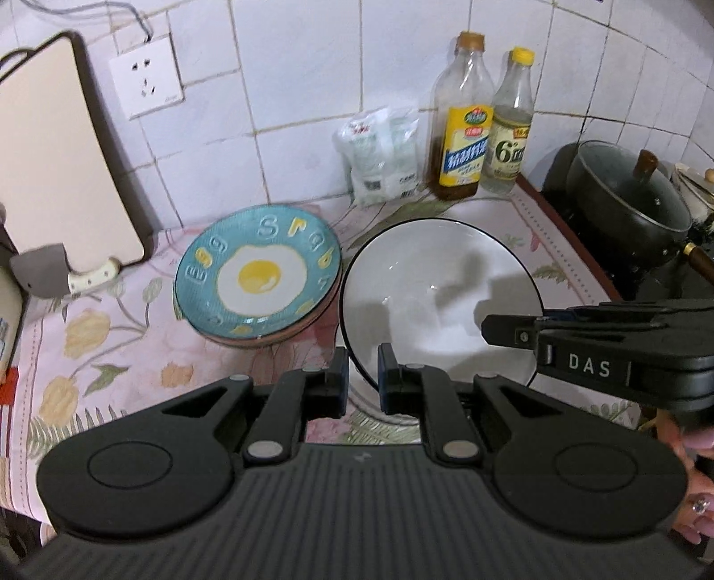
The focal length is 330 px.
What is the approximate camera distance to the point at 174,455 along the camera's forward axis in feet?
0.17

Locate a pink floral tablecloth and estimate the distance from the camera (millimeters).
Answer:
(115, 356), 334 millimeters

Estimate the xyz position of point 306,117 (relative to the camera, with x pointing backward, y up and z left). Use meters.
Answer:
(-0.410, 0.215, 0.072)

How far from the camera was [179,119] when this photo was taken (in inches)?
14.00

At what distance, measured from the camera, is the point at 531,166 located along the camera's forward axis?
566 millimetres

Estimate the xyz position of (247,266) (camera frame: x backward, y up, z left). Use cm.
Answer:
(-39.4, 1.2, 13.7)

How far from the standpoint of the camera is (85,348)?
1.106 feet

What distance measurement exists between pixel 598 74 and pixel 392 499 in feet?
2.33

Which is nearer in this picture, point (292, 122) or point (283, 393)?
point (283, 393)

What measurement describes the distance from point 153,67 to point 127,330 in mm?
338

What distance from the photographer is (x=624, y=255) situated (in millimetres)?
408

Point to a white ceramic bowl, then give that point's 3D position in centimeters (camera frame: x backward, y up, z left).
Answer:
[439,293], at (-21.3, -1.1, -5.2)

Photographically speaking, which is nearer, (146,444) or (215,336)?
(146,444)

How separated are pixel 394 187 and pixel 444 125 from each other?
0.12 meters

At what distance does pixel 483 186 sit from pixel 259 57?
0.40 meters

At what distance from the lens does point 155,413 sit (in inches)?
2.52

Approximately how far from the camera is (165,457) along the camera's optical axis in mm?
51

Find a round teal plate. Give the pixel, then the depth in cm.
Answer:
(257, 275), 38.4 cm

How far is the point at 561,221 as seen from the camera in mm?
472

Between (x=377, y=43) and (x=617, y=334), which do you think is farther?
(x=377, y=43)
